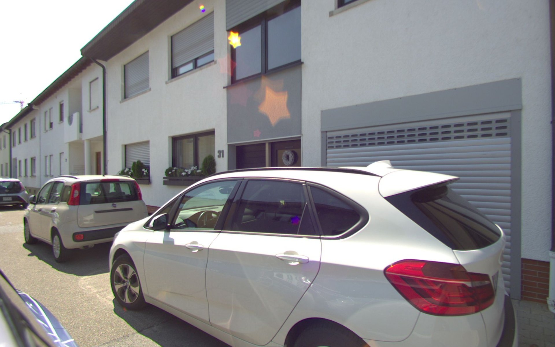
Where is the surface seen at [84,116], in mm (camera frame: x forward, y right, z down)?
(15836, -10368, -2970)

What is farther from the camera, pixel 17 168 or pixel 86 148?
pixel 17 168

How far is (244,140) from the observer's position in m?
6.22

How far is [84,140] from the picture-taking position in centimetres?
1353

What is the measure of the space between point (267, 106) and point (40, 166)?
838 inches

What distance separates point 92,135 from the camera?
12702 millimetres

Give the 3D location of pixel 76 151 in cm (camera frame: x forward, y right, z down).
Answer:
(1554, -1058, -107)

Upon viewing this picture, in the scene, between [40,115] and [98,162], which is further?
[40,115]

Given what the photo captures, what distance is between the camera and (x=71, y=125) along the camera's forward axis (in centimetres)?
1426

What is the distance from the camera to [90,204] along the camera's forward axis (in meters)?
5.18

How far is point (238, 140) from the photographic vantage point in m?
6.32

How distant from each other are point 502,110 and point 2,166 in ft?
145

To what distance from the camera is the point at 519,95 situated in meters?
3.26

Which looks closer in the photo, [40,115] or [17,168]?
[40,115]

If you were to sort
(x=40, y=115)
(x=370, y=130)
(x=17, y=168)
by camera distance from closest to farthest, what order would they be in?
(x=370, y=130)
(x=40, y=115)
(x=17, y=168)

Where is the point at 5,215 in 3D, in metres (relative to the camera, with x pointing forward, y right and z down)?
(11.69, -10.86, 1.71)

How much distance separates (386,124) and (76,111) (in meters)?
16.9

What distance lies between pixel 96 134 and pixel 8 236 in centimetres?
590

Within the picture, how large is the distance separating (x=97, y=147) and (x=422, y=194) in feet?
57.6

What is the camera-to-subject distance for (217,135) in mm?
7674

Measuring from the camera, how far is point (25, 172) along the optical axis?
77.5ft

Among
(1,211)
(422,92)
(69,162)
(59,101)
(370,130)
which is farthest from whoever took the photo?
(59,101)

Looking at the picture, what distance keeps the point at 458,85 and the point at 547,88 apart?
833 millimetres
